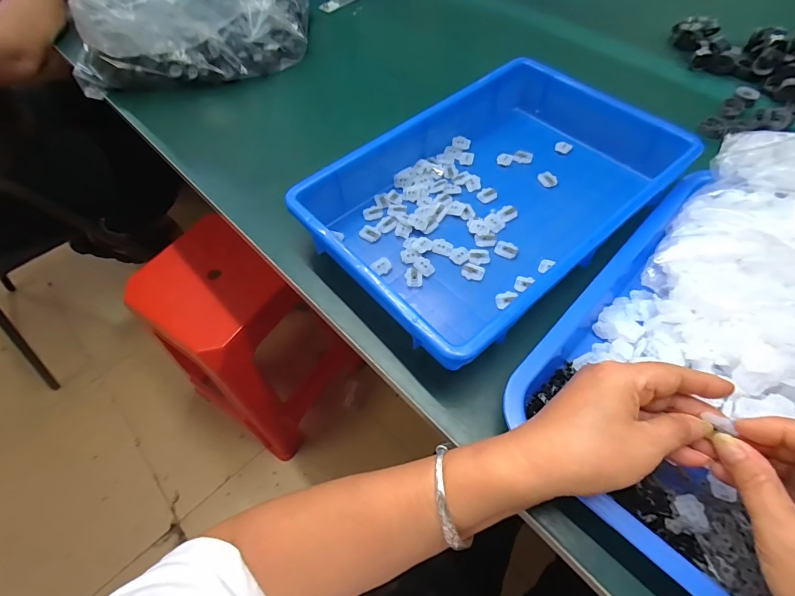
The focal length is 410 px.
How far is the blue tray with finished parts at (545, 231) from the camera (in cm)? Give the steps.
Opposite edges: (413, 345), (661, 120)
True size ≈ 36.1 cm
Apparent size = √((661 − 413)² + (345 − 120)²) = 335 px
Depth = focal length × true size / apparent size = 410 × 36.1 / 335 = 44.2 cm
